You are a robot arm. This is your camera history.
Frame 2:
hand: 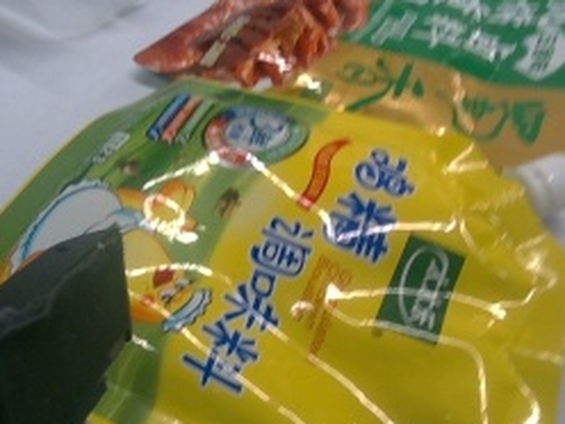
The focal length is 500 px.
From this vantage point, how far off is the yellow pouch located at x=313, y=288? ~0.154 m
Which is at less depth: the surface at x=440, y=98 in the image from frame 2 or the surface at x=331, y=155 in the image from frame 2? the surface at x=331, y=155 in the image from frame 2
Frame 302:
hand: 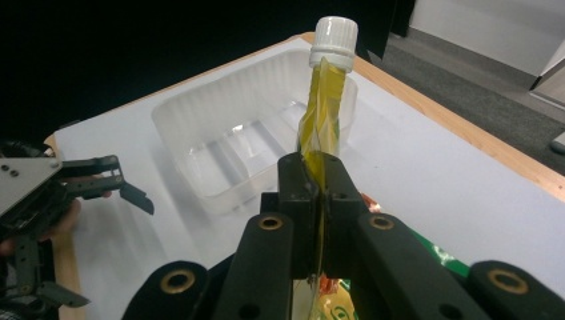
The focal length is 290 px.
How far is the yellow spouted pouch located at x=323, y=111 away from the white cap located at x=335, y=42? ~0.032 m
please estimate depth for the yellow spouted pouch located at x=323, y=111 ~0.111 m
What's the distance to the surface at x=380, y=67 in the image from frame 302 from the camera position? ~1.650 m
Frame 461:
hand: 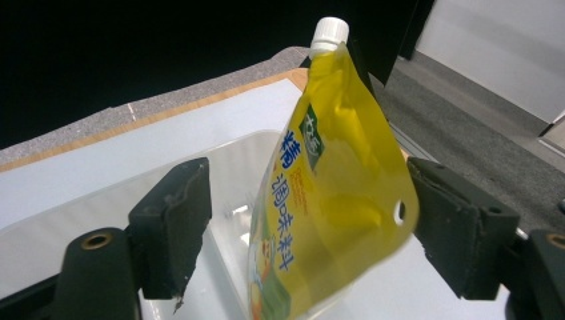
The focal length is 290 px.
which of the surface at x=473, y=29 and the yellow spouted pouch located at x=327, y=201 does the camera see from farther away the surface at x=473, y=29
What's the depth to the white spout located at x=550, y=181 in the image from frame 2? ~0.167 m
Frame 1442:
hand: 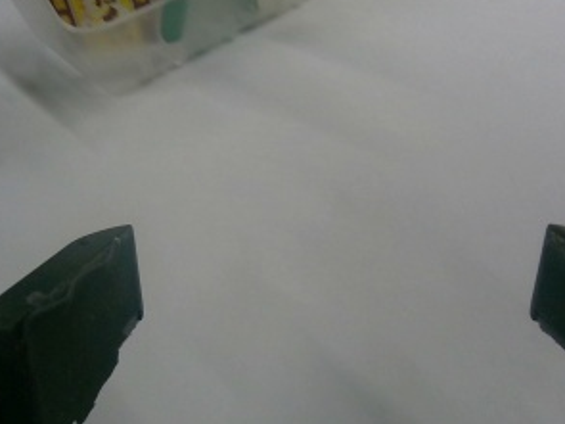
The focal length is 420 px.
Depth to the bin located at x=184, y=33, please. ~0.294 m
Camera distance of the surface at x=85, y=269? ~0.072 m
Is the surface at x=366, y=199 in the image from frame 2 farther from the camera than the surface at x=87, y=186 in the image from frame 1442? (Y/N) N
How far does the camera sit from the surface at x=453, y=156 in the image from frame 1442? ~0.229 m
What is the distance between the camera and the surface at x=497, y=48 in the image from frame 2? ~0.244 m
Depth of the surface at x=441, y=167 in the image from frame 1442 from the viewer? ~0.224 m
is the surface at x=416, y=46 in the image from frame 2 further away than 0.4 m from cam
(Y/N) N
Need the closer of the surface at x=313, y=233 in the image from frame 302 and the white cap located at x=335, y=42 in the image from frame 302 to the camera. the surface at x=313, y=233 in the image from frame 302
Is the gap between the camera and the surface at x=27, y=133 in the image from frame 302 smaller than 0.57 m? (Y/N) N
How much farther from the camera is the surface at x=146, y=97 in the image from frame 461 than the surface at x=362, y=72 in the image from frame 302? 0.705 m
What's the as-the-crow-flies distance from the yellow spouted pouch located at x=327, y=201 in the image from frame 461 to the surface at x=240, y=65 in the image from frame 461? ~1.414 m
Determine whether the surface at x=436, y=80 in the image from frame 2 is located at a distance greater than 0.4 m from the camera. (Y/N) N
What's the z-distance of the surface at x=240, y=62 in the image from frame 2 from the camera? ~0.260 m
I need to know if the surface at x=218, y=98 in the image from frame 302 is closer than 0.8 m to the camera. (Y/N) Y
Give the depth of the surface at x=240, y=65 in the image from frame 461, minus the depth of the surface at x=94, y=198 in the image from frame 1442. 1.196 m
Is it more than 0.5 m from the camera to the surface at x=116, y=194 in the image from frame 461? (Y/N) N
